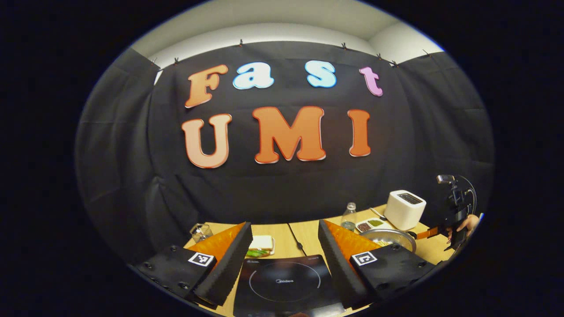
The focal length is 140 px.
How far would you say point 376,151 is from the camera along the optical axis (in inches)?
25.02

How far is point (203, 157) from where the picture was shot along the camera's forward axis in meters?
0.696

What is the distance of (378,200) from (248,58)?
120.8 centimetres

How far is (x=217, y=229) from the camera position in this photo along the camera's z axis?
62.0 cm

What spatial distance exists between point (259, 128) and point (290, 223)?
0.576 m

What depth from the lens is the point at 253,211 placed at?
2.508ft

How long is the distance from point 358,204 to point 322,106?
2.141 feet

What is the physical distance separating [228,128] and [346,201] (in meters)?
0.779

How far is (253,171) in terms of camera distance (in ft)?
2.341

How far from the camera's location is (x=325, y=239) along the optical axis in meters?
0.105

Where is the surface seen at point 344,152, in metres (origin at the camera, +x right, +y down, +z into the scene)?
(0.323, -0.035, 0.666)

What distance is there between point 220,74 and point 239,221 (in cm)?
100.4

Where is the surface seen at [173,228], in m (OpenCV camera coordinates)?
(-0.706, 0.520, 0.607)

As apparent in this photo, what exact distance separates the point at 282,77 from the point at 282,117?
0.256 meters

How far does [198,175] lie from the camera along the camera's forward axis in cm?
71.9

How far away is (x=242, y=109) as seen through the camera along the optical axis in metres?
0.647

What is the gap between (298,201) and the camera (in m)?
0.738

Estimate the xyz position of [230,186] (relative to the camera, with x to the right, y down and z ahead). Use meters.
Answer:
(-0.285, 0.173, 0.735)
